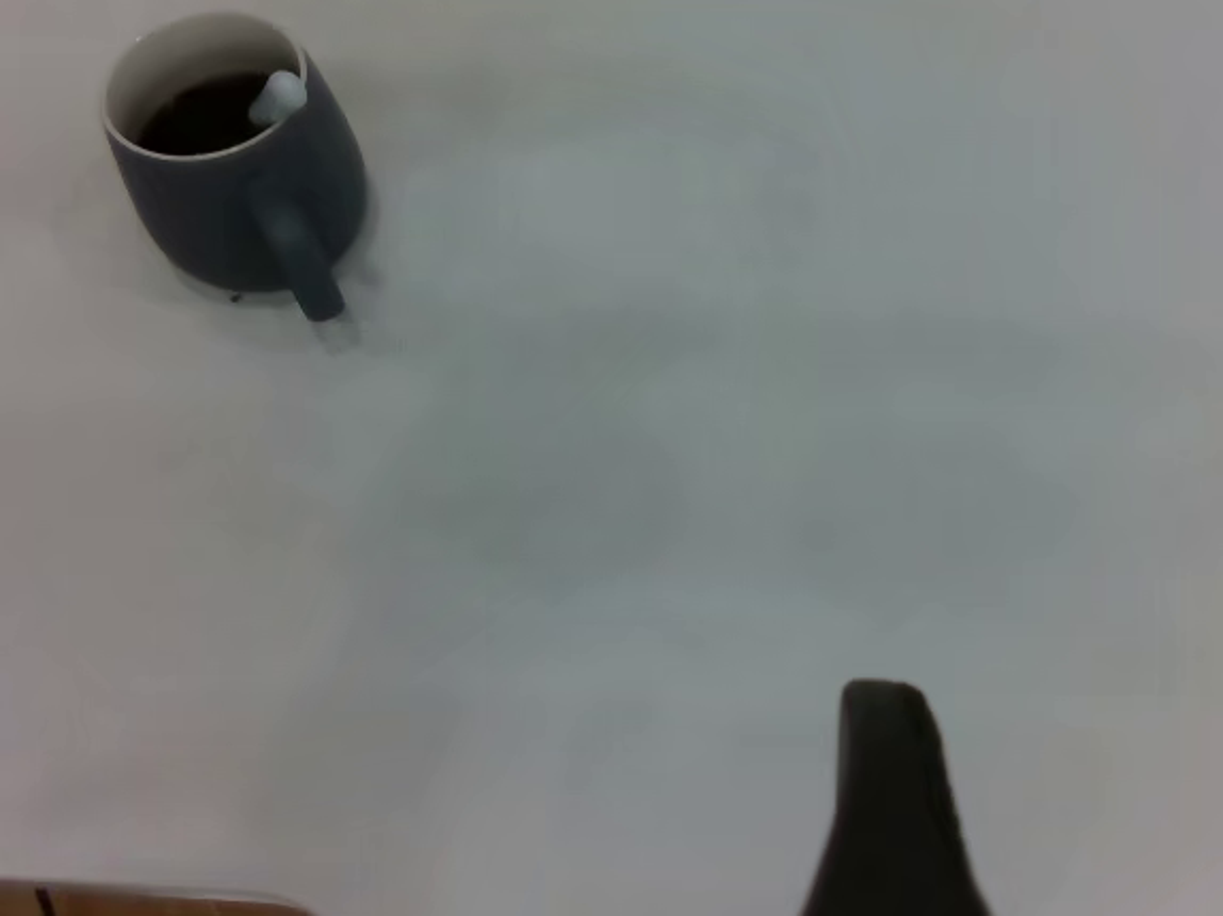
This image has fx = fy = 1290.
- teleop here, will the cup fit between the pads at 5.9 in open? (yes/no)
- Yes.
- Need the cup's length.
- Approximately 5.3 in.
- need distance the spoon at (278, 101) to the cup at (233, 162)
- Approximately 1.3 in.
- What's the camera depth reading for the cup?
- Approximately 19.5 in.
